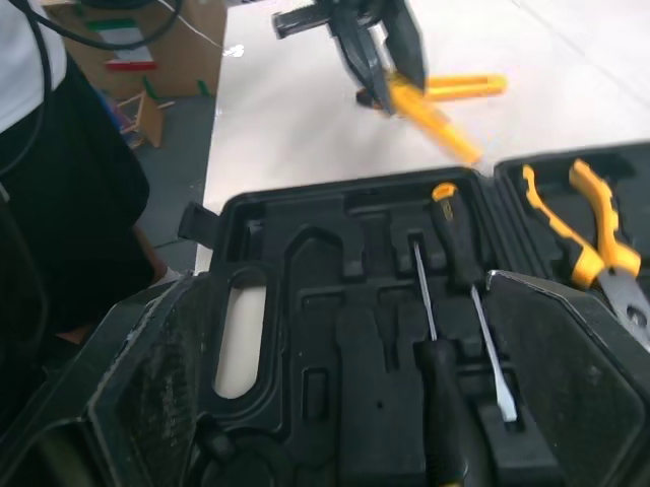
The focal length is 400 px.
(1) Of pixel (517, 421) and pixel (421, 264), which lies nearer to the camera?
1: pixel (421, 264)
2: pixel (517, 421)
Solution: 2: pixel (517, 421)
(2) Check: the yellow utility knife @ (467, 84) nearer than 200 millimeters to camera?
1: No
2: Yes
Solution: 1: No
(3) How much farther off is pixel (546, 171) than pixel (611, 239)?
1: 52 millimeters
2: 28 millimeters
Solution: 1: 52 millimeters
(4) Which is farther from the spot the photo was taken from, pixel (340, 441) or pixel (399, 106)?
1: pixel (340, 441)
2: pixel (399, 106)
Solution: 2: pixel (399, 106)
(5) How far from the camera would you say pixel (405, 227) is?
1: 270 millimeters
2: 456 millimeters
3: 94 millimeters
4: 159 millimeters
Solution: 1: 270 millimeters
